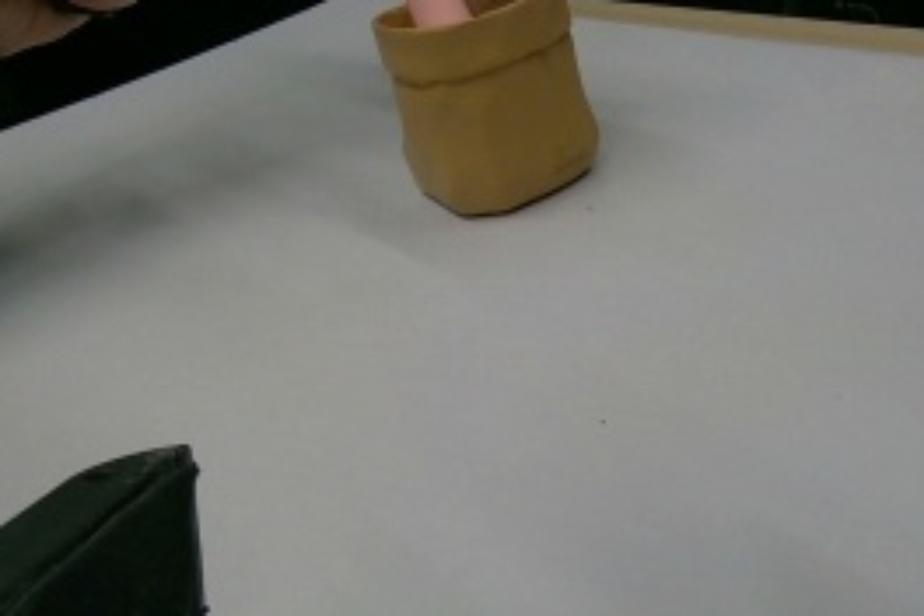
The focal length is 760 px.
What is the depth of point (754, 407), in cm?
21.0
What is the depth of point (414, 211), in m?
0.338
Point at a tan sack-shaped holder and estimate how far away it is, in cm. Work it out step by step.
Pixel: (491, 96)
Opposite edges: (403, 121), (580, 79)
Size in pixels = √((580 - 403)² + (121 - 79)²) = 182 px
Physical size ≈ 7.4 cm
Depth = focal length × physical size / size in pixels = 760 × 7.4 / 182 = 30.9 cm
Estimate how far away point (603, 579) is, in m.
0.179
